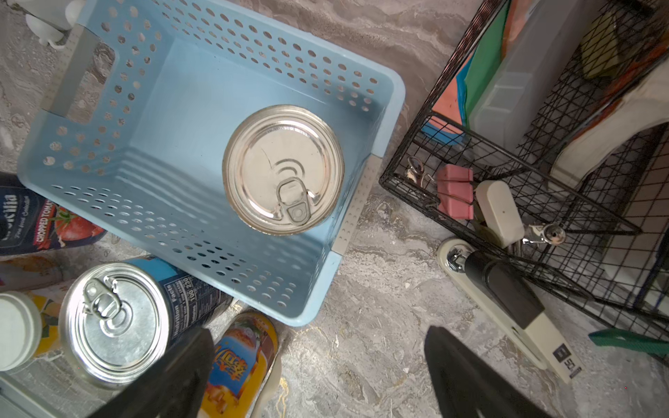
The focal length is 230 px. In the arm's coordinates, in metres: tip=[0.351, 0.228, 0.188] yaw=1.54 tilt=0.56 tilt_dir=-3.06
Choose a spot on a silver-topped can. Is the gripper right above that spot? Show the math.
Silver-topped can: at (282, 159)
Going straight down, the gripper lands at: (332, 285)
Offset right in the image ≈ -0.036 m
Offset up in the image ≈ 0.089 m
Image right, in the arm's axes = (cos(yaw), sin(yaw)) = (cos(1.54), sin(1.54)) = (0.031, 1.000)
Image up, in the arm's axes = (-sin(yaw), cos(yaw)) = (-1.000, 0.031)
Move = offset right × image right + offset up × image up = -0.036 × (0.031, 1.000) + 0.089 × (-1.000, 0.031) = (-0.090, -0.033) m
Goal = tip + move = (0.351, 0.228) + (-0.090, -0.033) = (0.261, 0.195) m
Length of the move = √((-0.090)² + (-0.033)²) = 0.096 m
Lined up (within 0.02 m)? 0.096 ≥ 0.02, so no
